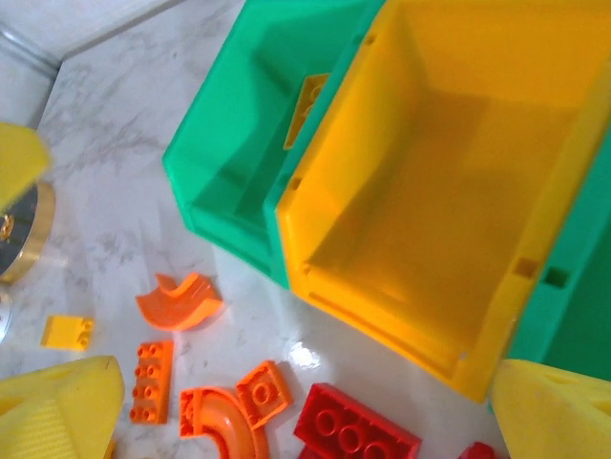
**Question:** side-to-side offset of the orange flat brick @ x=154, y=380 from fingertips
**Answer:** left: 12.5 centimetres

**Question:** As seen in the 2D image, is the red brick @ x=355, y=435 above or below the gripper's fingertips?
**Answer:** below

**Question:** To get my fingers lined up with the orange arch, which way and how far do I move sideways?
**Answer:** left: 10.7 centimetres

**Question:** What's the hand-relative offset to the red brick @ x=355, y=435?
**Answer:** right: 2.6 centimetres, down: 11.4 centimetres, forward: 7.0 centimetres

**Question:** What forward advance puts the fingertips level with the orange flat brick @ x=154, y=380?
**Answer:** 15.4 centimetres

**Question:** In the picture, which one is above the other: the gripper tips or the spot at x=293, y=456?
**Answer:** the gripper tips

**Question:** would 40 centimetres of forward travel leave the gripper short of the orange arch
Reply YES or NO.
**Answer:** NO

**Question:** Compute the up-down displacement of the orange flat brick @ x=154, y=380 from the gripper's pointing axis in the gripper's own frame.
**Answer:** down: 16.3 centimetres

